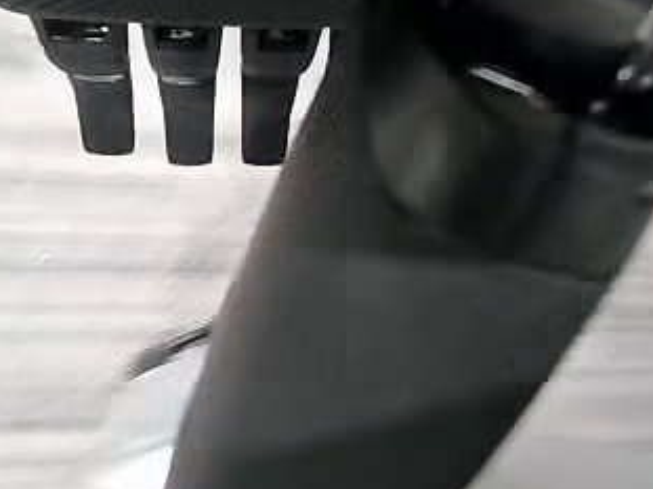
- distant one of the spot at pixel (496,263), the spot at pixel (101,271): The spot at pixel (101,271)
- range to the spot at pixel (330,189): 7 cm
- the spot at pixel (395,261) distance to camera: 7 cm
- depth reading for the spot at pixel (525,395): 8 cm
